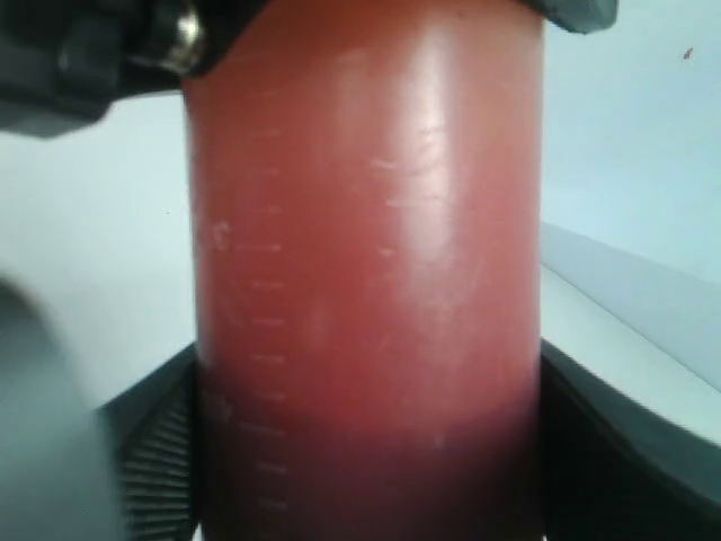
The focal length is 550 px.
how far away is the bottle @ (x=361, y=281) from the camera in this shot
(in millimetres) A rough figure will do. 78 mm
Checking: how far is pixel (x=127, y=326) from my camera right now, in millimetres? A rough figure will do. 368 mm
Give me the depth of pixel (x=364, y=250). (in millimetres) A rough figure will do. 78 mm
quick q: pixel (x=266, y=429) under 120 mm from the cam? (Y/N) Y
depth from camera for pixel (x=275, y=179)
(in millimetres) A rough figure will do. 80 mm
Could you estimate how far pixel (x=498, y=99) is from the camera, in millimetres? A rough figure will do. 85 mm
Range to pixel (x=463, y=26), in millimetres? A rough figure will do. 81 mm
